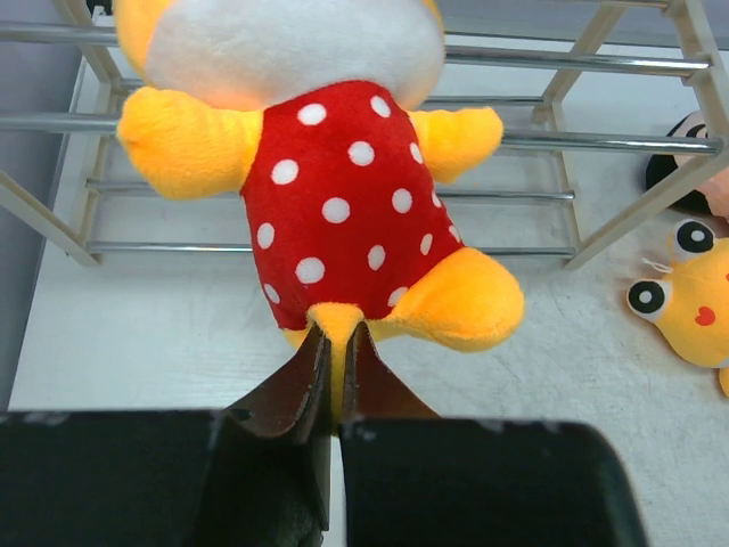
- What's the grasp width for the red dotted dress seen at column 350, row 222? A rough figure will do. Don't use digits.
- Sixty millimetres
- what is distance of the yellow-orange stuffed toy seen at column 279, row 103 to the camera
A rough figure will do. Don't use digits.
- One hundred thirty-nine millimetres
